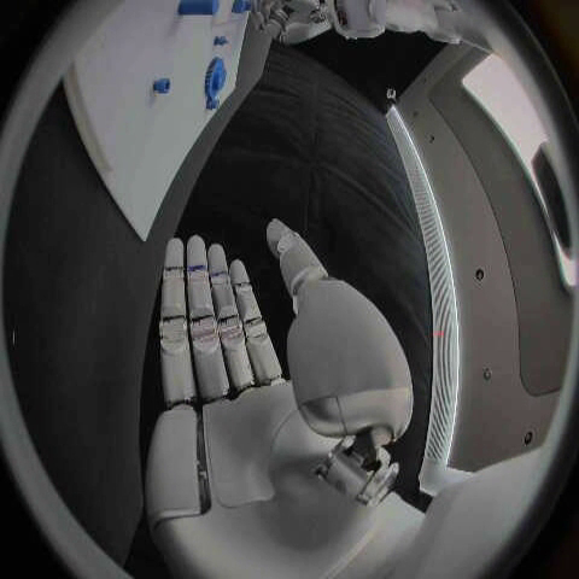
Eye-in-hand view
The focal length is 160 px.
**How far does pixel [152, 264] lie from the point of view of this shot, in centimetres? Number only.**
23.7

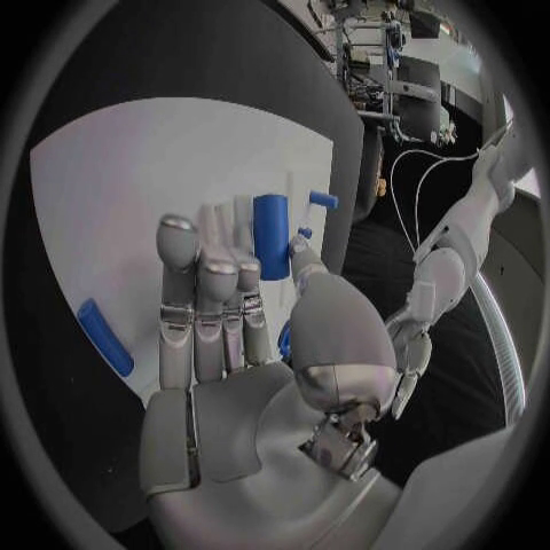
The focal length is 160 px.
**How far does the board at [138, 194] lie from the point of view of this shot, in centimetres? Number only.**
7.0

